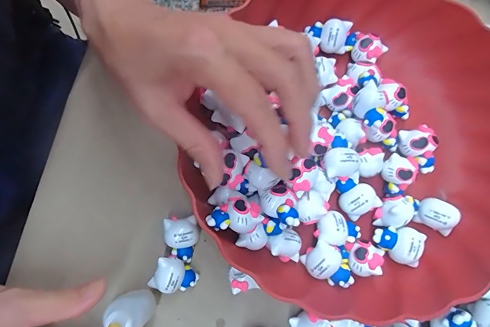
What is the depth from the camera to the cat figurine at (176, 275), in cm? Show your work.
Edges: (156, 265), (196, 284)
Actual size across the view ≈ 3.2 cm
Size in pixels = √((196 - 156)² + (284 - 265)²) = 44 px
Focal length ≈ 350 px
Distance = focal length · actual size / size in pixels = 350 · 3.2 / 44 = 25.5 cm
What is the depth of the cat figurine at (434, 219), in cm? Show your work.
Edges: (417, 205), (457, 225)
Actual size across the view ≈ 3.3 cm
Size in pixels = √((457 - 417)² + (225 - 205)²) = 45 px
Distance = focal length · actual size / size in pixels = 350 · 3.3 / 45 = 25.7 cm
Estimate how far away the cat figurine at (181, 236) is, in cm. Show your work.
Edges: (186, 217), (186, 263)
Actual size across the view ≈ 3.5 cm
Size in pixels = 263 - 217 = 46 px
Distance = focal length · actual size / size in pixels = 350 · 3.5 / 46 = 26.6 cm
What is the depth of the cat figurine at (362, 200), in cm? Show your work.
Edges: (342, 211), (374, 190)
Actual size across the view ≈ 2.9 cm
Size in pixels = √((374 - 342)² + (211 - 190)²) = 38 px
Distance = focal length · actual size / size in pixels = 350 · 2.9 / 38 = 26.7 cm
